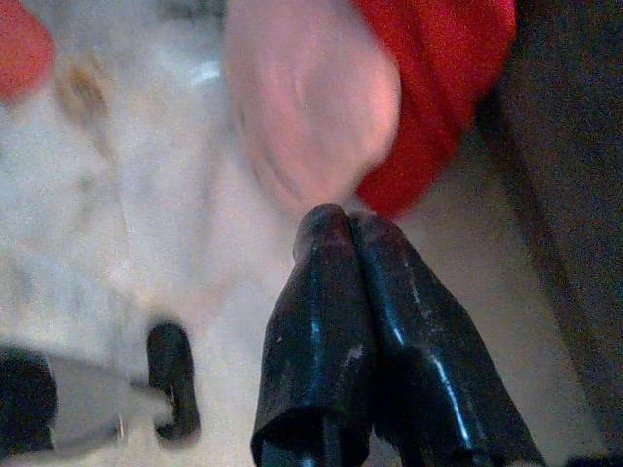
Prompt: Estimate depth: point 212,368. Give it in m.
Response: About 0.631 meters

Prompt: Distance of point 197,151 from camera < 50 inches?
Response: Yes

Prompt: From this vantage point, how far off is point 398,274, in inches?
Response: About 2.6 inches

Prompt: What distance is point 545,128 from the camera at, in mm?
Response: About 332 millimeters

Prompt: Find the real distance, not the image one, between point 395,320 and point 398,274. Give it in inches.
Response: About 0.4 inches

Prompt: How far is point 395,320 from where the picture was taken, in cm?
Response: About 6.0 centimeters

